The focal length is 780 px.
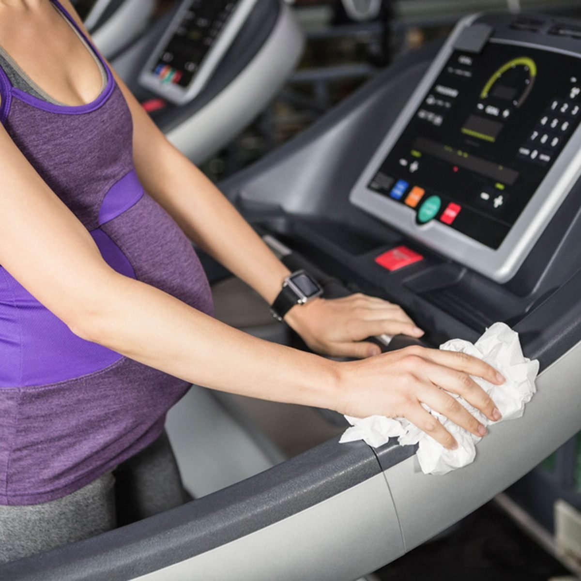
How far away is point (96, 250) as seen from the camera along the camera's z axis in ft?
2.55

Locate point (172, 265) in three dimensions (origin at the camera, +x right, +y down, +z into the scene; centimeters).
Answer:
(-15, -3, 98)

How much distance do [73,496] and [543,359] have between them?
568 mm

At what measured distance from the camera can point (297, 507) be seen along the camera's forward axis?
0.83 meters

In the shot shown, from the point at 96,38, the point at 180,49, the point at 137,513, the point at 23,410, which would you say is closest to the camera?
the point at 23,410

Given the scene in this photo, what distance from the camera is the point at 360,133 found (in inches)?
59.1

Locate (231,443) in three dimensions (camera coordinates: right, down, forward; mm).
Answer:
(-112, 288, 1475)

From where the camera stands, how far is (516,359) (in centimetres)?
87

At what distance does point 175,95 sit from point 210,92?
0.22 metres

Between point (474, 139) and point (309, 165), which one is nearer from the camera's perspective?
point (474, 139)

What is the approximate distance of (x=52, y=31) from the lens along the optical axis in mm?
917

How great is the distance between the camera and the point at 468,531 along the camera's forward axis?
5.96ft

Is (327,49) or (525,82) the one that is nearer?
(525,82)

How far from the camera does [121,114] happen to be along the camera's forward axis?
0.94m

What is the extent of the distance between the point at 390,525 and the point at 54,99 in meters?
0.60

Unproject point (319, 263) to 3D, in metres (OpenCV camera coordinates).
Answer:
(0.05, -0.05, 1.36)

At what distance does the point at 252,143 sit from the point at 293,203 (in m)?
2.78

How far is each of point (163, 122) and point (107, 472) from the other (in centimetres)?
126

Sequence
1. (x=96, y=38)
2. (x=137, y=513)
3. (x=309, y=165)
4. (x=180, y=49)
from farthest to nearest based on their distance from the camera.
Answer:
(x=96, y=38), (x=180, y=49), (x=309, y=165), (x=137, y=513)

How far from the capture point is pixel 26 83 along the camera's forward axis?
81 cm

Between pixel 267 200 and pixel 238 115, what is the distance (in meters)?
0.61

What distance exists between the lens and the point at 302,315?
3.80ft

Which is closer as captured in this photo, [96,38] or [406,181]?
[406,181]
